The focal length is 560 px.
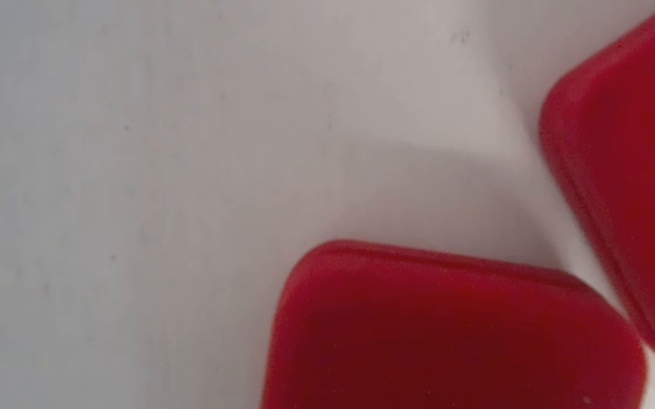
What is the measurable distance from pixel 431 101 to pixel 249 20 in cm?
3.2

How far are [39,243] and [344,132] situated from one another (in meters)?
0.05

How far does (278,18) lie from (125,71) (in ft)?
0.08

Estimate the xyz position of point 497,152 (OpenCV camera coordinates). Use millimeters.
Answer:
(30, -8, 94)

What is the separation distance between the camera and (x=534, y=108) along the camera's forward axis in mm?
92

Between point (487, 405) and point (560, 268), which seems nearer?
point (487, 405)

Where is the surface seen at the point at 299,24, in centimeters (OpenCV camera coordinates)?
(-0.4, -2.7, 9.0)

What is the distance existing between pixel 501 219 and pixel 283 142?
40 mm

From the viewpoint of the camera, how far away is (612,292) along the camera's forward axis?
0.10m

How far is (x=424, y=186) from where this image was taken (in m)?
0.10

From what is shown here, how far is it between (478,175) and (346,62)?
0.03 metres

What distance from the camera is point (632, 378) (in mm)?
70

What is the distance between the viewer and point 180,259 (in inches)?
3.83

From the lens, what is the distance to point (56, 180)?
0.10m

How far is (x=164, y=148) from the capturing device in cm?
9.4

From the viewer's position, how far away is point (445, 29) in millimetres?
90

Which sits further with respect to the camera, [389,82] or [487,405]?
[389,82]

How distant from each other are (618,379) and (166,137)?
0.07m

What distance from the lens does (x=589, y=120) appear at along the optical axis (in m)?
0.07

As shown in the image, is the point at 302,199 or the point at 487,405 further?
the point at 302,199

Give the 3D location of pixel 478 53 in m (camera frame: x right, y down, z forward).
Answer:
(0.026, -0.024, 0.091)
